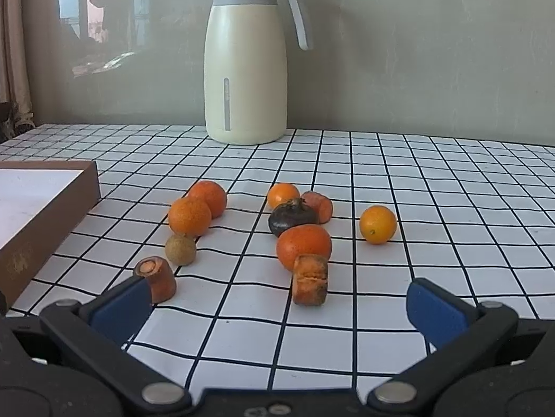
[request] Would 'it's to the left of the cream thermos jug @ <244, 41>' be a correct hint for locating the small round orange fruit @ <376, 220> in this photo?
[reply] no
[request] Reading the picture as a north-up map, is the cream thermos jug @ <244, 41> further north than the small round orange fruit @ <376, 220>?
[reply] yes
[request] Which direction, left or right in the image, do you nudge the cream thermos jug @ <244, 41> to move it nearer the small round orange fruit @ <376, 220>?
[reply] right
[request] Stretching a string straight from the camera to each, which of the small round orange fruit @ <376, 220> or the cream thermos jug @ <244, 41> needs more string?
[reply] the cream thermos jug
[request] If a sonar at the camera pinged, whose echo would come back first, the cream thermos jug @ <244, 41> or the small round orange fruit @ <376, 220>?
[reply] the small round orange fruit
